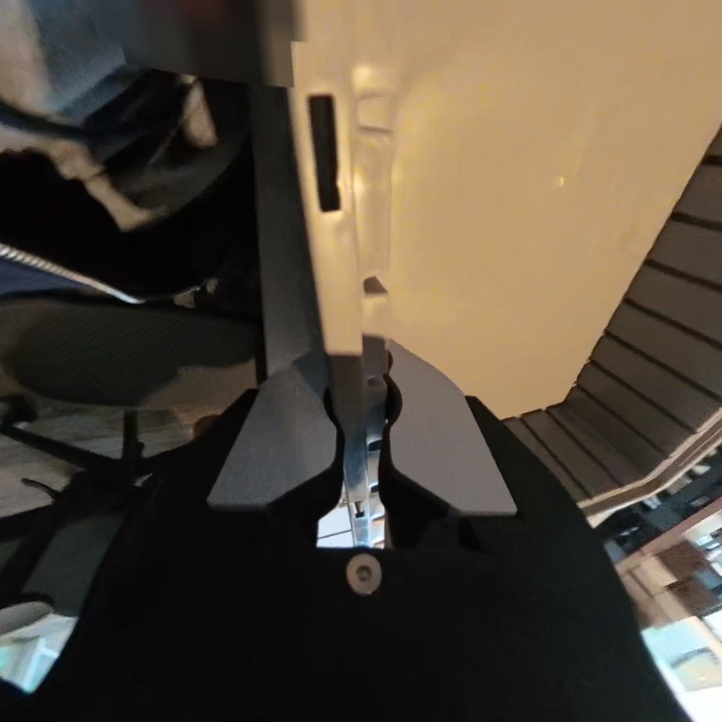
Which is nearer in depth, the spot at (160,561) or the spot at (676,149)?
spot at (160,561)
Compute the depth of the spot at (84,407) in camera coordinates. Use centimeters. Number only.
100.0
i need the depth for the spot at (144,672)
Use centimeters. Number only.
4.0
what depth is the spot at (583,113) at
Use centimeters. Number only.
15.3
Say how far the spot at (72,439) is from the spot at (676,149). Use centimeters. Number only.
153.1
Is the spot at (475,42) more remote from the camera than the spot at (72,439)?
No
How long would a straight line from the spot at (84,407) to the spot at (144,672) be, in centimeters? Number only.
131.1
